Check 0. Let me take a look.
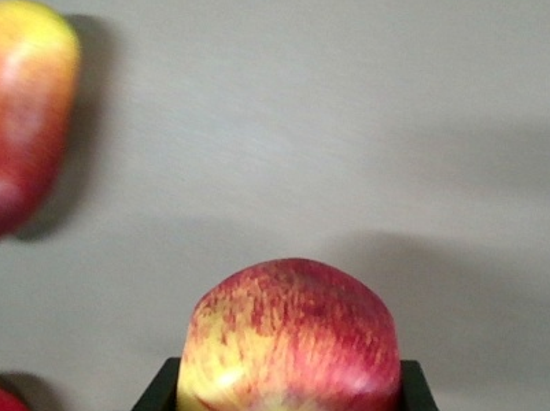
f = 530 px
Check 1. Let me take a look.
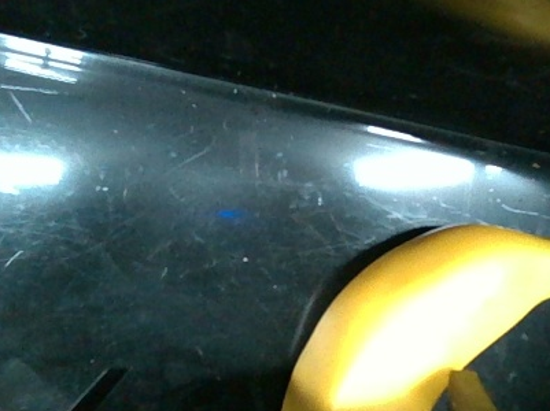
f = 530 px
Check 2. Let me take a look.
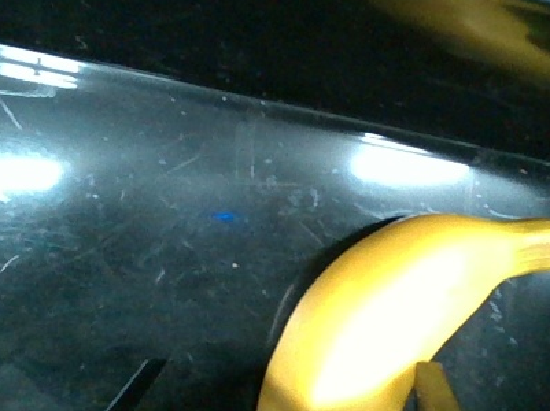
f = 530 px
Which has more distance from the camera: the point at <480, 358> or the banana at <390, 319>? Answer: point at <480, 358>
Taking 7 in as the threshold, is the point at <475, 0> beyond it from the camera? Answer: No.
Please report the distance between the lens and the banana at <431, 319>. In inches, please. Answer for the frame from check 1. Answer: 5.4
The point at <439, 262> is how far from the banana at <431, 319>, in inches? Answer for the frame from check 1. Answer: 0.6
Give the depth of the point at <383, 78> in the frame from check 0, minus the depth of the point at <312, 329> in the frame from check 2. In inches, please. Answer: 3.6
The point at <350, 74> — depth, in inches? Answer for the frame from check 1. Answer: 5.7
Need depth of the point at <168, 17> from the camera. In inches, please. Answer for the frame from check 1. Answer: 5.2
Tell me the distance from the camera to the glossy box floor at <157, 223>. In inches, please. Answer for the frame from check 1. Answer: 6.8
